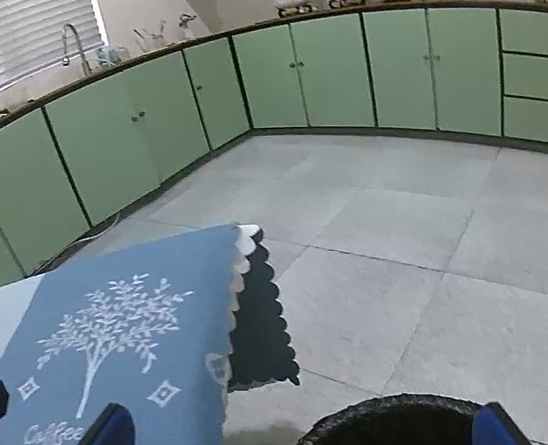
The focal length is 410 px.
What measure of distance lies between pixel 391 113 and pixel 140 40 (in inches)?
68.48

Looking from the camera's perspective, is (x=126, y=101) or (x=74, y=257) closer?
(x=74, y=257)

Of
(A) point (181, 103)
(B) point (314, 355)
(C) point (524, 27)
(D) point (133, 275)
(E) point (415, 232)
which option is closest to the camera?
(D) point (133, 275)

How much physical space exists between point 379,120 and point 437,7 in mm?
759

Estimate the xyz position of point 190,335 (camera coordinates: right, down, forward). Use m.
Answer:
(-0.083, 0.108, 0.386)

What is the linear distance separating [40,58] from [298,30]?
5.062 feet

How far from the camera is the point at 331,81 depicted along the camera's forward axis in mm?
2323

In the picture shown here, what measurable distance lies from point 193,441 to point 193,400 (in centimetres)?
4.1

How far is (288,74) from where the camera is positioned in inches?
96.86

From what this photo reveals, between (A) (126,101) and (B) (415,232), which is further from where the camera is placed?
(A) (126,101)

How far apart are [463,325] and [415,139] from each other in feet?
4.75

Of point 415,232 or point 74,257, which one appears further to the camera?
point 74,257

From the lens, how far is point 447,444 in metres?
0.47

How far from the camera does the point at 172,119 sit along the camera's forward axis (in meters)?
2.29

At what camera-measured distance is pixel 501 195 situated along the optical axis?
1.47 meters

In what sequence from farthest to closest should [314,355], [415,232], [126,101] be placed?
[126,101], [415,232], [314,355]

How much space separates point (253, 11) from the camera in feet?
9.54

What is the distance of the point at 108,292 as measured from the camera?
49.9cm

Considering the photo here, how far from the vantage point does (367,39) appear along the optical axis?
2.06 m

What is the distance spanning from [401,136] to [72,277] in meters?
2.06

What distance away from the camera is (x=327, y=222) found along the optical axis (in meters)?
1.56

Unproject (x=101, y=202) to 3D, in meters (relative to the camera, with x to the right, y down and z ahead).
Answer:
(-0.885, -0.128, 1.998)

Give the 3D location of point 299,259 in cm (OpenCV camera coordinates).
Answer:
(8.7, 12.6, 139.2)
